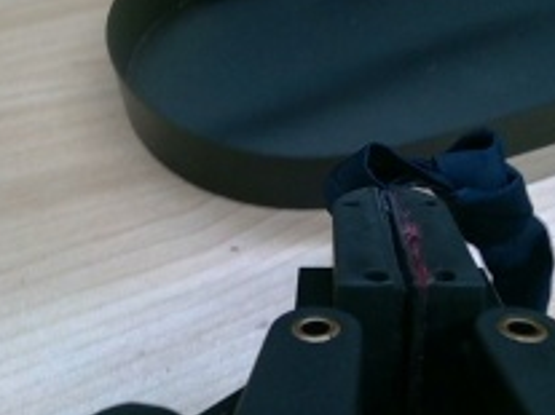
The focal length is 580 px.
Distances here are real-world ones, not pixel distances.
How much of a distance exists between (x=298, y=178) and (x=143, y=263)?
6.0cm

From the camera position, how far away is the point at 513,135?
217 mm

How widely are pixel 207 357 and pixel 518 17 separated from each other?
22.9cm

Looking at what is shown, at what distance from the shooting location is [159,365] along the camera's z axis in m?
0.18

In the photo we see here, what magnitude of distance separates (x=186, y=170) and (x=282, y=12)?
11.2 centimetres

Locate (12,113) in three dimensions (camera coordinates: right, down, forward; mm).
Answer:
(-108, -38, 247)

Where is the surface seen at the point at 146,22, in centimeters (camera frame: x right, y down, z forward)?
(-5.9, -8.4, 27.0)

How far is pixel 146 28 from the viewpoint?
0.891 feet

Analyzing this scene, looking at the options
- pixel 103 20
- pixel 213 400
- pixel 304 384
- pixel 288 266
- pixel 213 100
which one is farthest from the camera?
pixel 103 20

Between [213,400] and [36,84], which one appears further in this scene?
[36,84]

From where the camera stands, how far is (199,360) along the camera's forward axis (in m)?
0.18

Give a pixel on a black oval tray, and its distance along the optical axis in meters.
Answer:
[202, 151], 0.205 meters

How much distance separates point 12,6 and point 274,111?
0.15 metres

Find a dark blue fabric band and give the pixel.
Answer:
(494,210)

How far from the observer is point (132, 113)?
0.23 meters

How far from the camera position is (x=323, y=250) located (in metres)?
0.20

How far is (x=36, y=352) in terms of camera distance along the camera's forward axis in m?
0.18

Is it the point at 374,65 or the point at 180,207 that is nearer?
the point at 180,207

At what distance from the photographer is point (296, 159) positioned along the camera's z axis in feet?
0.63
